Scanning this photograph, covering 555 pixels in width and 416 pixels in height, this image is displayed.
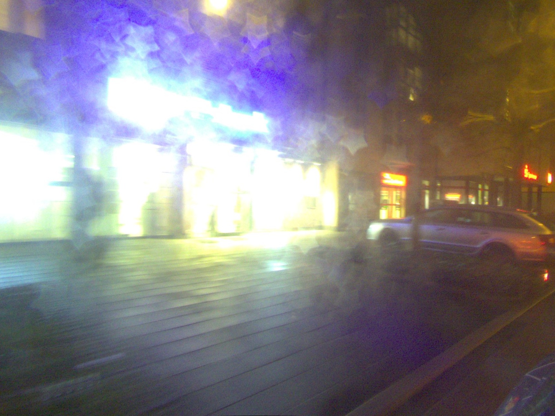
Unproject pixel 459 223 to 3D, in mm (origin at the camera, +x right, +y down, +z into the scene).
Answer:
(4655, 381, 9082)

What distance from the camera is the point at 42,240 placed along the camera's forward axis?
8329 millimetres

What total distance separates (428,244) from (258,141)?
5.67 meters

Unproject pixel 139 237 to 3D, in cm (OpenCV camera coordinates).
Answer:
(-405, 85, 989)

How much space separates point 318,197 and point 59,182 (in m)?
10.2

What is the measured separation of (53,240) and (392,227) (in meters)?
9.35

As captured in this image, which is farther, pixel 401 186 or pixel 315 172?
pixel 401 186

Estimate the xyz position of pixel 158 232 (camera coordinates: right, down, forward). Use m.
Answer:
(-3.68, 0.72, 10.47)

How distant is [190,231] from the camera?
33.7 feet

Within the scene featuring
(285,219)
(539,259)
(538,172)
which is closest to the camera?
(539,259)

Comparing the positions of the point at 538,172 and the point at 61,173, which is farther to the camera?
the point at 538,172

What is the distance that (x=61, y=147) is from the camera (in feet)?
29.0

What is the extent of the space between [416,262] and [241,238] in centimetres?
536

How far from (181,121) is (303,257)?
4090 millimetres

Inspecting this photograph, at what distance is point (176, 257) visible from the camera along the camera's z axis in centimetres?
753

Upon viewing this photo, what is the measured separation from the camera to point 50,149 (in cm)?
869

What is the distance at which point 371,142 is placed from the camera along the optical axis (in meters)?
16.9

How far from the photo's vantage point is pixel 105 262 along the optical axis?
6.56 m

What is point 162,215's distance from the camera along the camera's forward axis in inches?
450

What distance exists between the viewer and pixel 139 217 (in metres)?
11.1

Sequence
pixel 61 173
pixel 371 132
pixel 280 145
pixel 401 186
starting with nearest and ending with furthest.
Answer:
1. pixel 61 173
2. pixel 280 145
3. pixel 371 132
4. pixel 401 186

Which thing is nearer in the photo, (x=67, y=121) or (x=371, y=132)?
(x=67, y=121)

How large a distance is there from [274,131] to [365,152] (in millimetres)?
5157
